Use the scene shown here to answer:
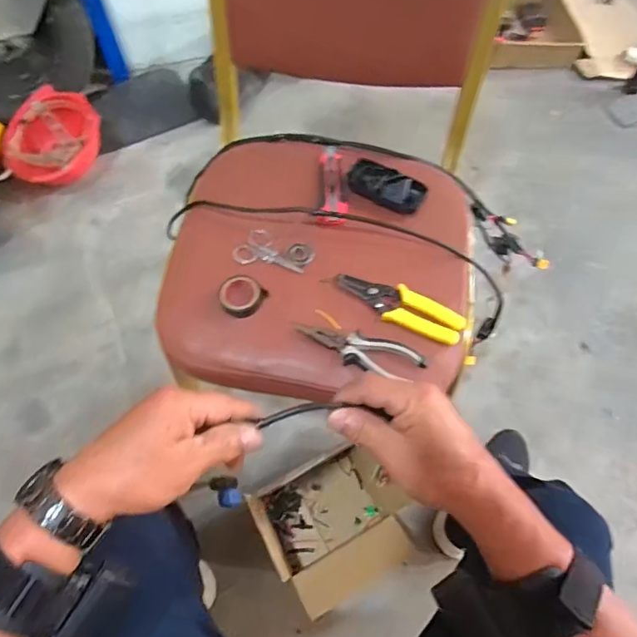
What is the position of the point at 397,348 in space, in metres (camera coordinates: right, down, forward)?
(0.090, 0.034, 0.546)

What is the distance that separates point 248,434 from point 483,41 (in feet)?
1.927

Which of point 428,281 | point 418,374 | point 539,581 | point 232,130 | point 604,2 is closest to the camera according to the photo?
point 539,581

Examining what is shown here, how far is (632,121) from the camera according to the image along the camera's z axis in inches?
50.68

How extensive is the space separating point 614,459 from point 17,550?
95.7cm

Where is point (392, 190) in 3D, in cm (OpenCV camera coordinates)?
(10.1, -17.4, 64.6)

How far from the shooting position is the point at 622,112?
4.238ft

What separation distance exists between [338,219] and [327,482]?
1.723 ft

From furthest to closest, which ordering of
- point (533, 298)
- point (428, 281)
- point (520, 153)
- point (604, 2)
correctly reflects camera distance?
point (604, 2) > point (520, 153) > point (533, 298) > point (428, 281)

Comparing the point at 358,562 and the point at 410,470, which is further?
the point at 358,562

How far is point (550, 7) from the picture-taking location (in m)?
1.494

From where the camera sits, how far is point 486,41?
24.51 inches

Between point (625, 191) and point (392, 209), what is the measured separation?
0.781 metres

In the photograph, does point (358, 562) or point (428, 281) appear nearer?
point (428, 281)

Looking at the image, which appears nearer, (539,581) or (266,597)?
(539,581)

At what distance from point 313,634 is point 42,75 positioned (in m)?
1.418

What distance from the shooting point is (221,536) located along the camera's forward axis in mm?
869

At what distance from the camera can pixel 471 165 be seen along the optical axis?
1.259 metres

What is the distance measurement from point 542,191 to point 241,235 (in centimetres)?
88.3

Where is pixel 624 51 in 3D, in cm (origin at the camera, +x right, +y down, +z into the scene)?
(89.4, -77.8, 139.5)

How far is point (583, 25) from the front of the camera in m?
1.434

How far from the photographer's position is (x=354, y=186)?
65.3cm

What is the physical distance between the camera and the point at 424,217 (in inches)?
25.34
